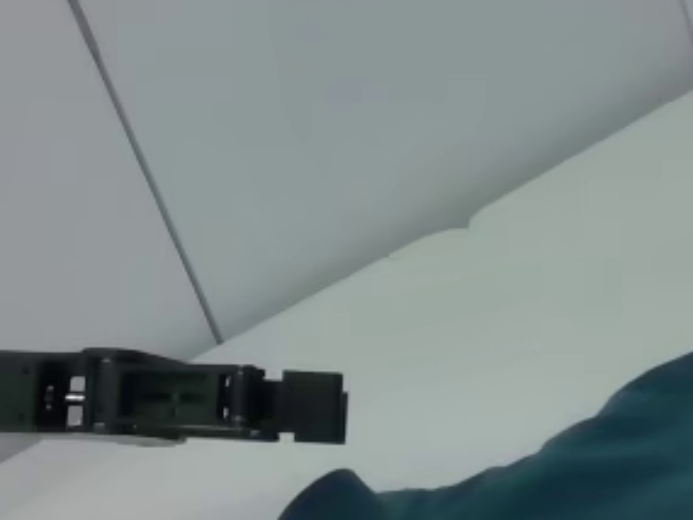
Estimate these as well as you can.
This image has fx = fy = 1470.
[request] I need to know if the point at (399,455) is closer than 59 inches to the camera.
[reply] yes
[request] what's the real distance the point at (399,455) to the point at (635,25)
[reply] ~17.6 inches
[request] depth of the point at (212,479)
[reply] Depth: 27.5 inches.
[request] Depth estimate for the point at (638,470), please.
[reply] Close to 20.7 inches.
